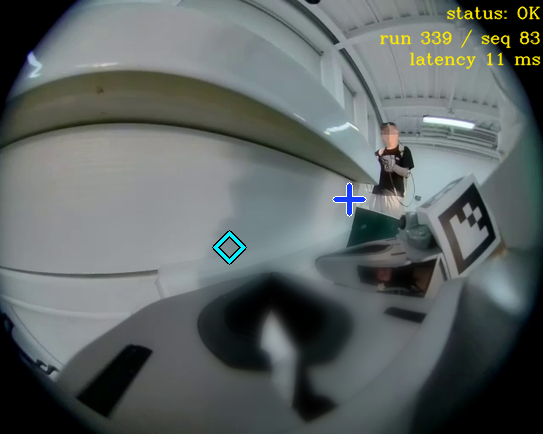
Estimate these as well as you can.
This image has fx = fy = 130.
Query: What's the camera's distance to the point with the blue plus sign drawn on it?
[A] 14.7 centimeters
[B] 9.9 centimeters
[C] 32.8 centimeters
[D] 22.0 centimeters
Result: D
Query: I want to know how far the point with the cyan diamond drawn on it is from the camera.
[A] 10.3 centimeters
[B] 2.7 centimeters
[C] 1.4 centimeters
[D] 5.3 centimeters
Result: A
